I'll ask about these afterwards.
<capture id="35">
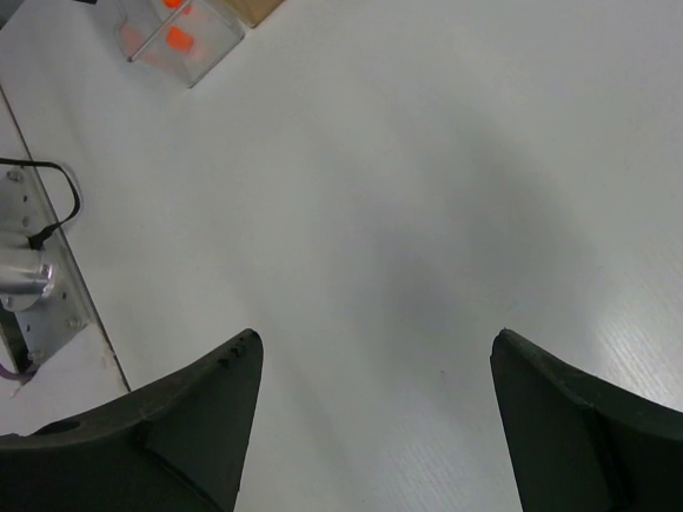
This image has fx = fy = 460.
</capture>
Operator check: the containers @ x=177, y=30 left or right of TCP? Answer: Left
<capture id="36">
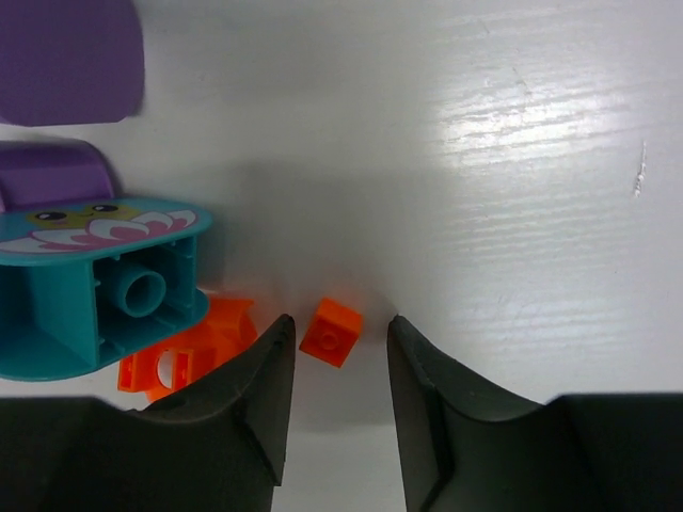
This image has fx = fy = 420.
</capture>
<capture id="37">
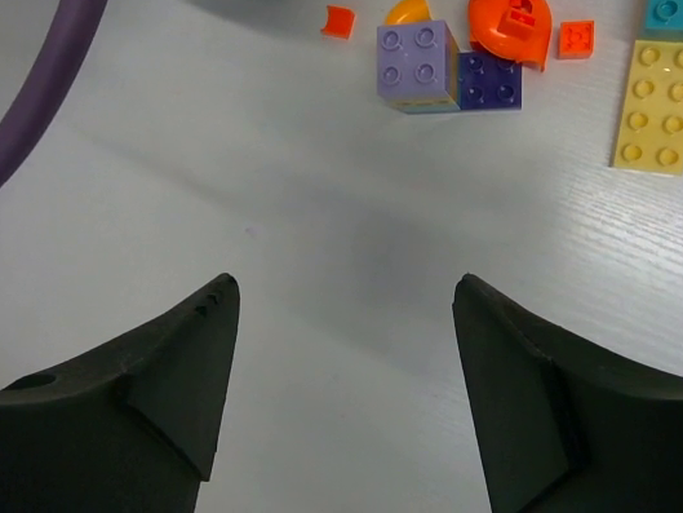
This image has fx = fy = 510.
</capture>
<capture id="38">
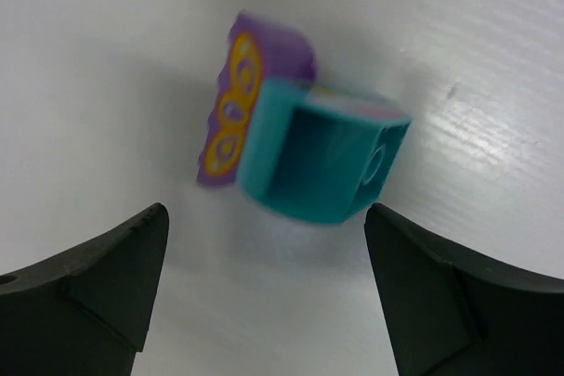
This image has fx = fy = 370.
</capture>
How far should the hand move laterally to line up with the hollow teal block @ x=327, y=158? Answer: Right 18 millimetres
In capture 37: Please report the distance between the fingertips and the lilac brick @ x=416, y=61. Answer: Approx. 123 millimetres
